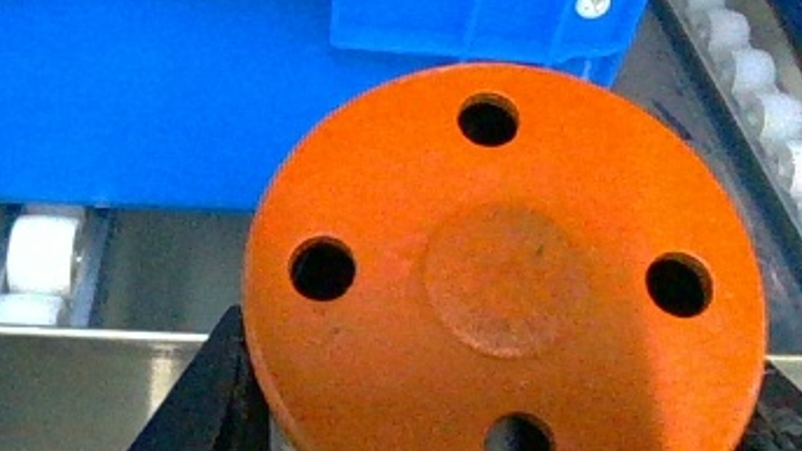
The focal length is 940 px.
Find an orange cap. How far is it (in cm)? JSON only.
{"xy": [501, 307], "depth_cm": 7.2}
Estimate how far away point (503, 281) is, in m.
0.072
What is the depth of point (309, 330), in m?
0.074
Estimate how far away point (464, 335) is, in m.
0.071
